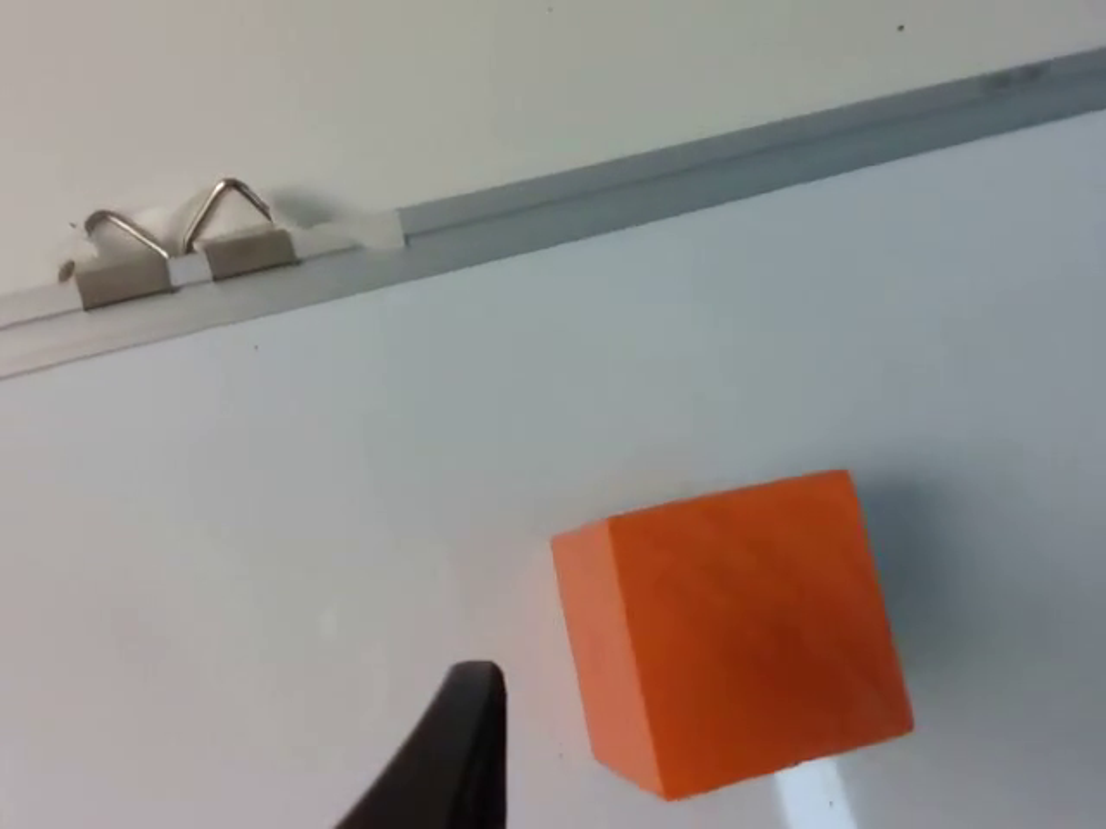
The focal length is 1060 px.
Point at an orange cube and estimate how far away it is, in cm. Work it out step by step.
Position in the image: (735, 650)
Edges: (694, 497), (762, 774)
Size in the image = sqrt((762 - 694)**2 + (774 - 497)**2) = 285 px
Real size ~ 5.1 cm
Distance = focal length * real size / size in the image = 1060 * 5.1 / 285 = 19.0 cm
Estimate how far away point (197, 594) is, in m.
0.233
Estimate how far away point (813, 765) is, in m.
0.253
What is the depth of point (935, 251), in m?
0.290
